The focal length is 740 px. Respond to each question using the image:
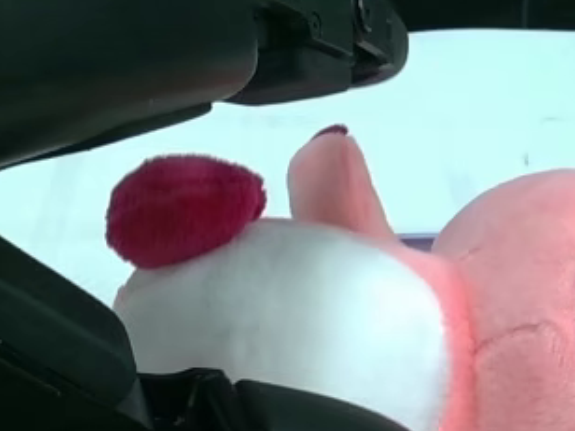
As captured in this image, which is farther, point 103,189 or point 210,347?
point 103,189

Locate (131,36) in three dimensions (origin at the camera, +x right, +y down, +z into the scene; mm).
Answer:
(-16, -18, 76)

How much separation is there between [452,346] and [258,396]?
0.200ft

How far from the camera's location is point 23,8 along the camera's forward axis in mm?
66

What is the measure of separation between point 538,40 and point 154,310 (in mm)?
408

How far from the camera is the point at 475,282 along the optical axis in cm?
16.7

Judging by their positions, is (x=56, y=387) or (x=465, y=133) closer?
(x=56, y=387)

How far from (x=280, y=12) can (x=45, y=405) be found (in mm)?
76

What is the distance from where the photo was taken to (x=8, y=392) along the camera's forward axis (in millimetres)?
82

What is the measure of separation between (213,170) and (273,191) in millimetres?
186

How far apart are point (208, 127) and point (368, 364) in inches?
10.11

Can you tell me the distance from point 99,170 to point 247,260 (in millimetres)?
209

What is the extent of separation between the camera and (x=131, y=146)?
0.369 m

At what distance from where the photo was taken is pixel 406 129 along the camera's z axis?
0.396m

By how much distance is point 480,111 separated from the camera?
41.6cm

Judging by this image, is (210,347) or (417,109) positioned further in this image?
(417,109)

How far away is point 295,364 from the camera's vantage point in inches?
5.73

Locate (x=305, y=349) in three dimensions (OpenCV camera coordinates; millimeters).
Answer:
(4, 27, 147)

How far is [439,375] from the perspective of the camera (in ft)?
0.490

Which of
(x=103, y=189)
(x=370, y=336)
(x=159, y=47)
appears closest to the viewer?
(x=159, y=47)

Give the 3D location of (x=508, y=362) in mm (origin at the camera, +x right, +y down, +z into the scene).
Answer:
(45, 30, 149)

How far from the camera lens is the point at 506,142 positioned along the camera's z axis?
39.2 cm

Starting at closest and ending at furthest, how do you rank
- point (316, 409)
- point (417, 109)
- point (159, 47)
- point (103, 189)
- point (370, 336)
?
point (159, 47)
point (316, 409)
point (370, 336)
point (103, 189)
point (417, 109)
